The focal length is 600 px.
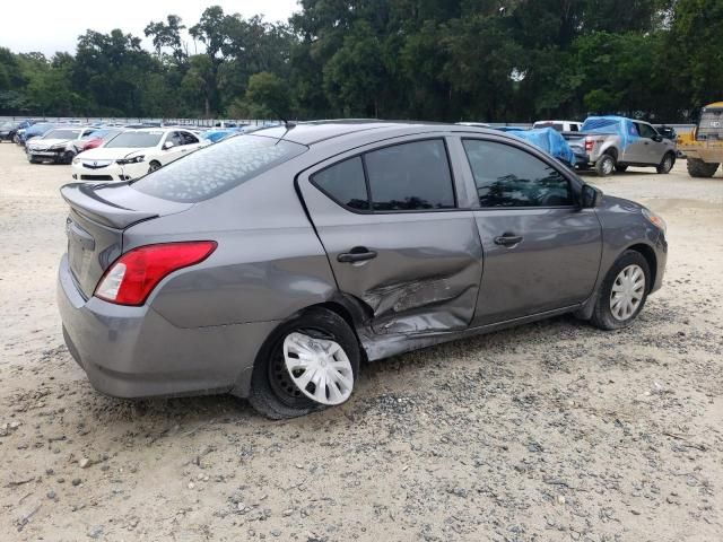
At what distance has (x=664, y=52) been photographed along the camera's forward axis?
34.7 m

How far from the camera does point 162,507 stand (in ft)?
8.41

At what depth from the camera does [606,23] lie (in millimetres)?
42656

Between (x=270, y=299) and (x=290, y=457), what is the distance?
78 centimetres

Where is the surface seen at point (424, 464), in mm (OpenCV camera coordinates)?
(305, 941, 2916)

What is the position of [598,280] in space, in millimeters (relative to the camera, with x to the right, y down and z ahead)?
(1774, 72, 4500)

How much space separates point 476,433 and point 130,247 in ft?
6.51

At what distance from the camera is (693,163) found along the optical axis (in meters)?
17.9

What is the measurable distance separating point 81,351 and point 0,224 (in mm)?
7745

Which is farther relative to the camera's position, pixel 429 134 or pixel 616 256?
pixel 616 256

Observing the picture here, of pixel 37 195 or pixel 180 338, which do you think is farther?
pixel 37 195

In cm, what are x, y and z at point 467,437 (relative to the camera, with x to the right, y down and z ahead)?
(56, 88, 316)

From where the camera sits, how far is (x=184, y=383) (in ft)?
9.39

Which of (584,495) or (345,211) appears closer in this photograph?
(584,495)

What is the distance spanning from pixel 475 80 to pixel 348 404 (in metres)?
44.0

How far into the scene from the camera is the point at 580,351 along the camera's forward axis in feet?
14.1

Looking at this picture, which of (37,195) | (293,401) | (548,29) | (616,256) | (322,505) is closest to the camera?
(322,505)

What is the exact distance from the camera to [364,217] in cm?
331

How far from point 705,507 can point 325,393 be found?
1.84 m

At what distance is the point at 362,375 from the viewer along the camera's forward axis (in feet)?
12.7

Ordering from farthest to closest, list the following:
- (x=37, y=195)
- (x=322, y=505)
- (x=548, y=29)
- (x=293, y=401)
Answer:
(x=548, y=29) → (x=37, y=195) → (x=293, y=401) → (x=322, y=505)

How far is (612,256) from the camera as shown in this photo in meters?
4.50

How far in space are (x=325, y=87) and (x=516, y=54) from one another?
2279 cm
